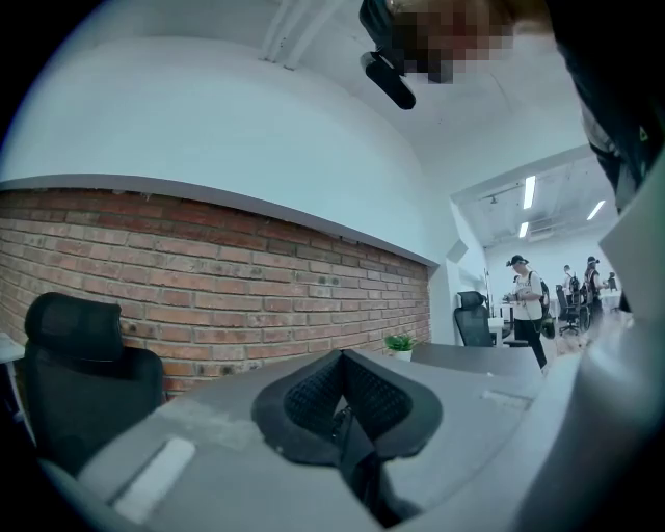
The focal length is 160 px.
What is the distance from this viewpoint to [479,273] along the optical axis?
252.4cm

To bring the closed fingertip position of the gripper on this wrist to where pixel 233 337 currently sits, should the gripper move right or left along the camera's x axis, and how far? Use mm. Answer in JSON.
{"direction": "left", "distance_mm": 354}

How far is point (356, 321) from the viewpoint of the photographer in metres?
0.760

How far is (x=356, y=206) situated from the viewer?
2.362 feet

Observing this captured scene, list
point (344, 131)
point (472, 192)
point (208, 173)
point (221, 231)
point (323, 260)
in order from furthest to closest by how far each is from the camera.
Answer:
point (472, 192) > point (344, 131) > point (323, 260) > point (221, 231) > point (208, 173)

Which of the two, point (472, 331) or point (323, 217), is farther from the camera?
point (472, 331)

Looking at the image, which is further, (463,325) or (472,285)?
(472,285)

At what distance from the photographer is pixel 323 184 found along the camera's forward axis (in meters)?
0.629

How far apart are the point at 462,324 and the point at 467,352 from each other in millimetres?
398

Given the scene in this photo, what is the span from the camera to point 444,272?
1.179 m

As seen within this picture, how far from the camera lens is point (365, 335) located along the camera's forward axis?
773mm

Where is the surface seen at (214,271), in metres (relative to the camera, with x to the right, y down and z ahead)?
(-0.412, 0.013, 0.459)

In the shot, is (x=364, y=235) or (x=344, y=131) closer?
(x=364, y=235)

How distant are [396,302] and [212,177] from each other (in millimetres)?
1110

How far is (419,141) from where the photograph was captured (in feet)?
4.987

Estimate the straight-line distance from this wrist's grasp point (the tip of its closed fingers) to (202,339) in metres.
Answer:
0.552

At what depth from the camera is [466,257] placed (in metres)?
1.938

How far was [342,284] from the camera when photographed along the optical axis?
29.67 inches

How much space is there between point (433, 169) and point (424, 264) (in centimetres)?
108.3

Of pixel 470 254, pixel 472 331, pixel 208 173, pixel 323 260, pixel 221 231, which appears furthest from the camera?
pixel 470 254

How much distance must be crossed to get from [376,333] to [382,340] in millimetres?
76

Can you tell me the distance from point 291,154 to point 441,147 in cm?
180.6

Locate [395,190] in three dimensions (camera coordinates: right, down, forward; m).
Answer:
(0.422, -0.540, 0.987)

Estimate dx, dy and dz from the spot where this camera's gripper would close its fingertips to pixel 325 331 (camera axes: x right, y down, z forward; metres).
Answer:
(-0.047, 0.228, 0.544)

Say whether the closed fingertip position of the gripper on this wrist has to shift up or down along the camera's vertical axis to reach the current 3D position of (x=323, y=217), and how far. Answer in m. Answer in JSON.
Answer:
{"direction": "up", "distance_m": 0.251}

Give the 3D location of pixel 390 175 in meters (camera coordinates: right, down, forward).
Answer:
(0.402, -0.675, 1.004)

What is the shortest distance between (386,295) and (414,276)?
407 millimetres
